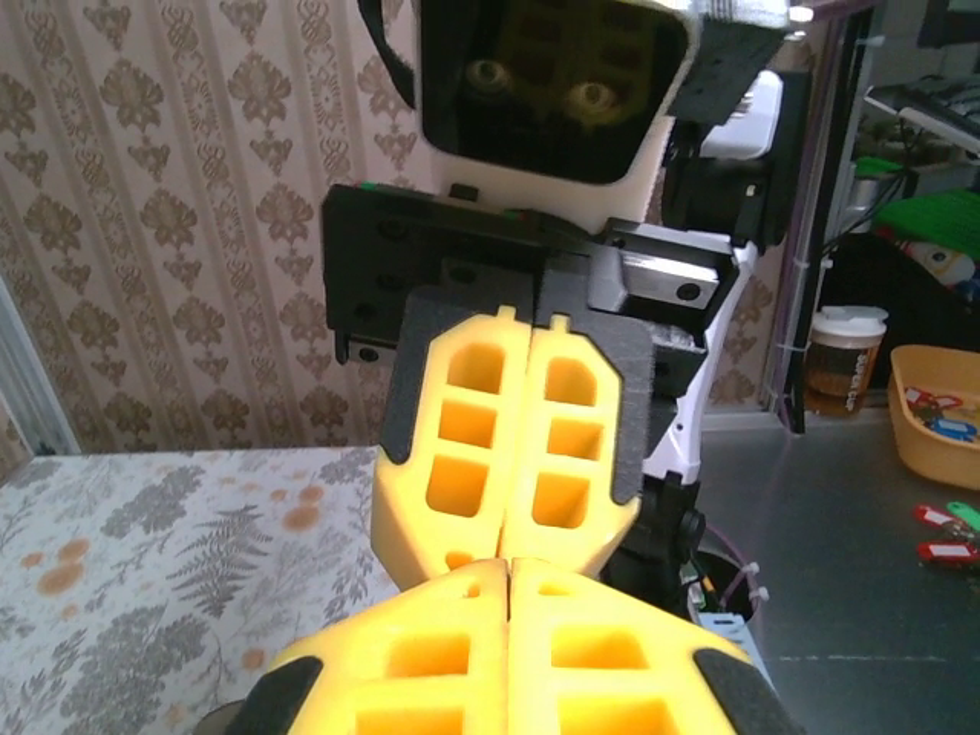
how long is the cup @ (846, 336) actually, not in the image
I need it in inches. around 5.7 inches
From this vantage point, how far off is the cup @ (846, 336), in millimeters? around 741 millimeters
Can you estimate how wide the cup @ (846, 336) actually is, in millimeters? around 84 millimeters
